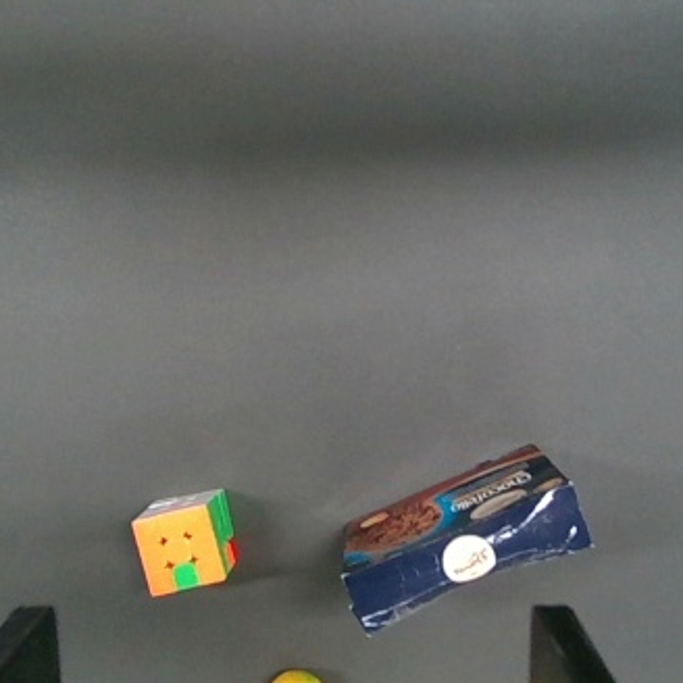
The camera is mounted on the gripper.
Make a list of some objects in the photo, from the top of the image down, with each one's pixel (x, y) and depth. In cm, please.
- colorful puzzle cube: [184, 542], 55.5 cm
- blue cookie box: [384, 590], 50.8 cm

